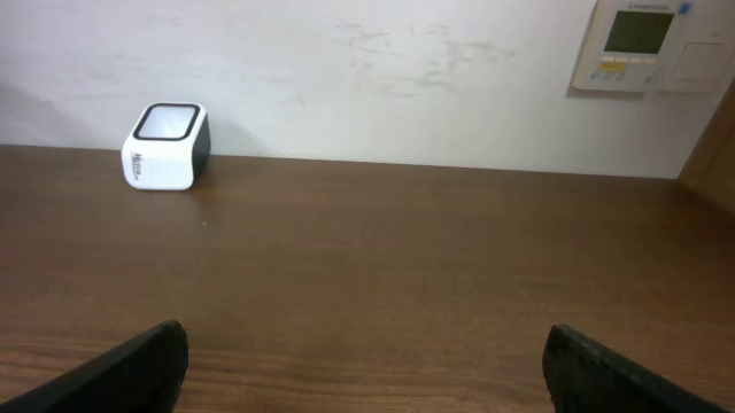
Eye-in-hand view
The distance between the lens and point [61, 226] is 42.0 centimetres.
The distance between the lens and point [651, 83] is 57.8 centimetres.
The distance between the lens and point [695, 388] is 28.4 centimetres.
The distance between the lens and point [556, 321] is 33.5 centimetres.
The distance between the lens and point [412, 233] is 44.9 centimetres.
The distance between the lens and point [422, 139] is 62.2 centimetres.
